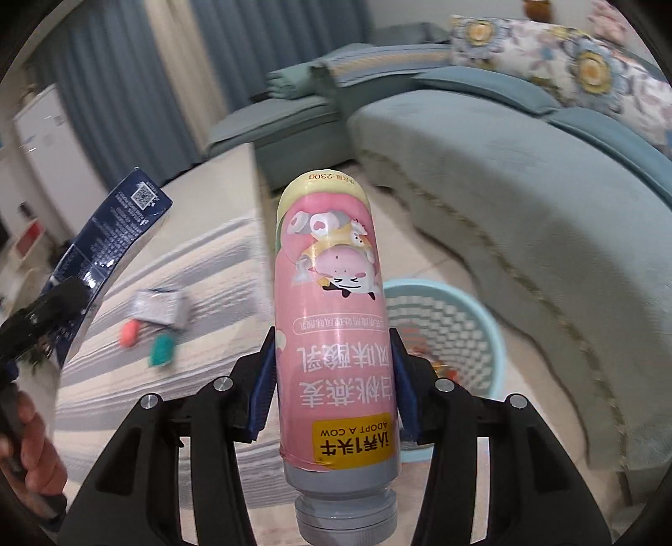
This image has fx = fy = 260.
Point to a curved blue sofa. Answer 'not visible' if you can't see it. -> (524,177)
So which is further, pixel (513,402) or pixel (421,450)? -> pixel (421,450)
